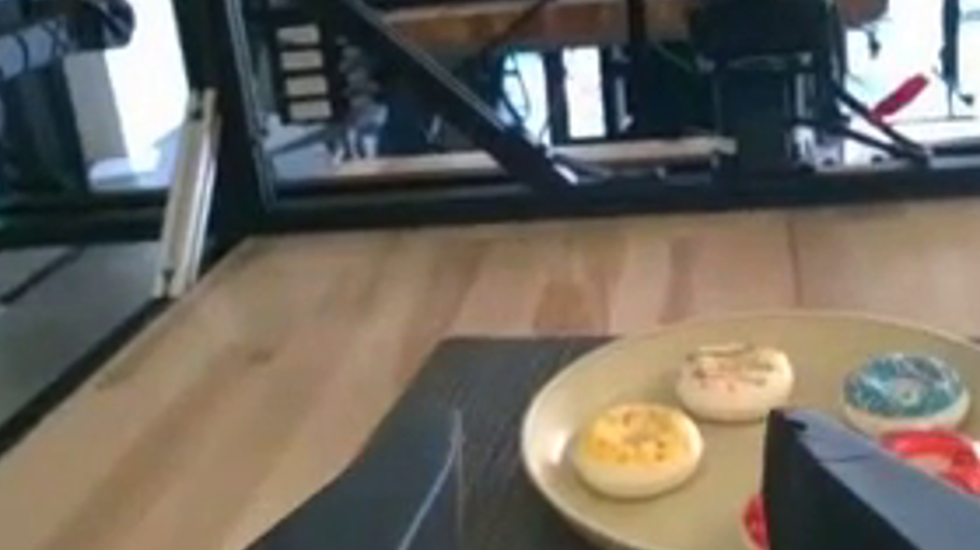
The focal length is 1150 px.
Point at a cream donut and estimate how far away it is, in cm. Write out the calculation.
Pixel: (736, 376)
Edges: (677, 383), (792, 383)
Span in the image = 792 - 677 = 115 px
Physical span ~ 4.8 cm
Depth = focal length * physical span / span in the image = 1150 * 4.8 / 115 = 48.0 cm
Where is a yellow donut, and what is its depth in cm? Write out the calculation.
Pixel: (638, 453)
Edges: (572, 451), (701, 451)
Span in the image = 701 - 572 = 129 px
Physical span ~ 5.0 cm
Depth = focal length * physical span / span in the image = 1150 * 5.0 / 129 = 44.6 cm
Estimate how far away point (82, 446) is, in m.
0.530
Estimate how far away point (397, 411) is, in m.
0.531
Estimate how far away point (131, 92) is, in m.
3.367
